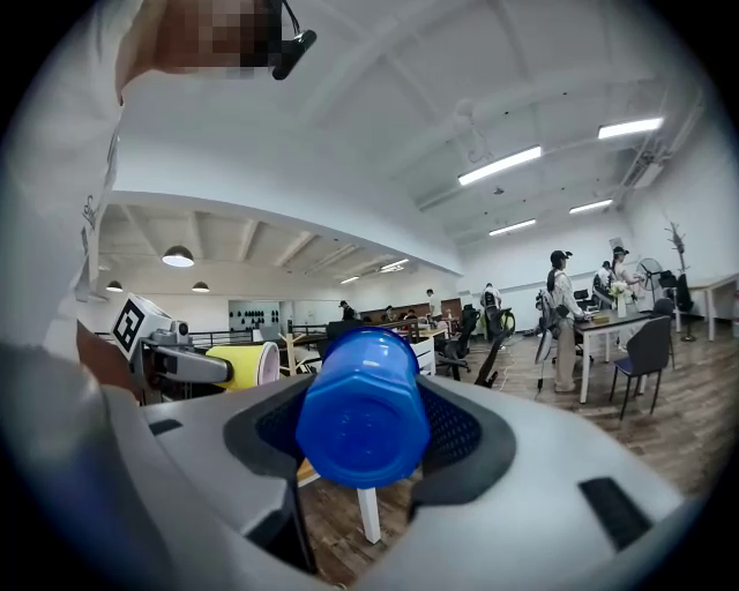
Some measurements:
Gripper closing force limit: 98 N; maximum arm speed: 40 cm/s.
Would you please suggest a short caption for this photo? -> Gripper at work in a busy workshop
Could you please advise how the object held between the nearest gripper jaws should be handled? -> Grip it gently but firmly around its sides, so that it neither slips nor gets squashed.
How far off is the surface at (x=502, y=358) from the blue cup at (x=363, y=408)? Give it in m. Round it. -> 4.0 m.
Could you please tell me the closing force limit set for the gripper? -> The gripper's closing force limit is 98 N.
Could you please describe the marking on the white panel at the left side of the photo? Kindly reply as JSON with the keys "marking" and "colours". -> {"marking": "square fiducial-style tag", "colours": ["black", "white"]}
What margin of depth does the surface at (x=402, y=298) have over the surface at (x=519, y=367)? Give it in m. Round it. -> 4.2 m.
